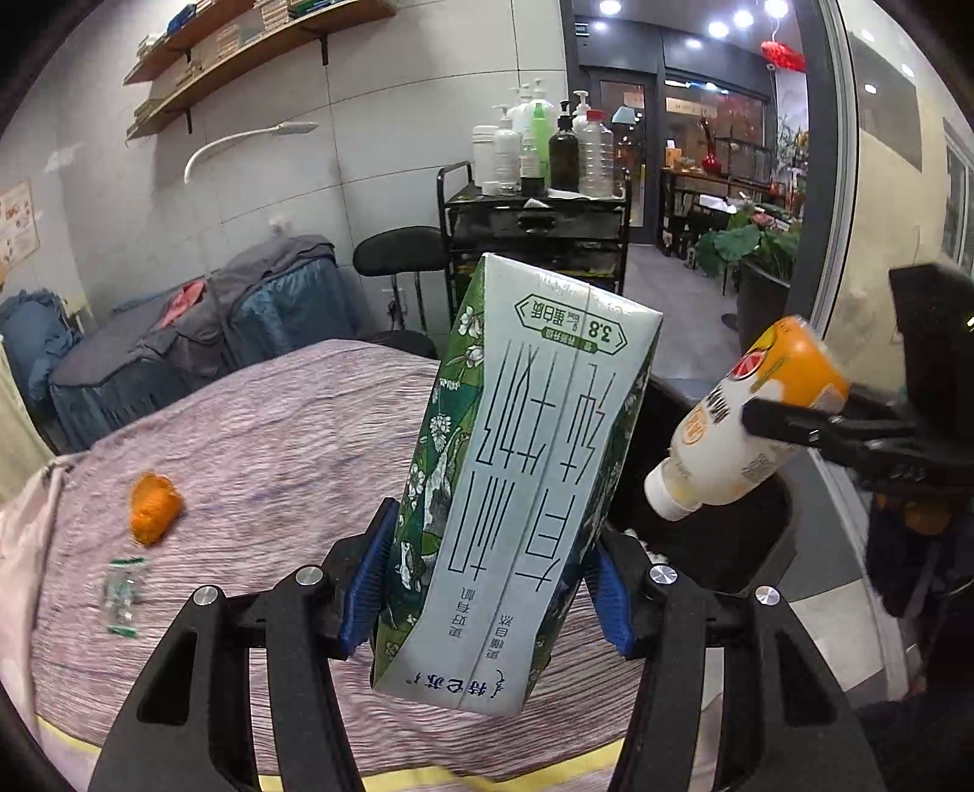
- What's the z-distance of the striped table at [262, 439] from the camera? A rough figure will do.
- 30 cm.
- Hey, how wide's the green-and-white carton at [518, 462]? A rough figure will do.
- 5 cm.
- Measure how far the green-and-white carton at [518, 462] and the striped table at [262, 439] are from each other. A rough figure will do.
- 31 cm.
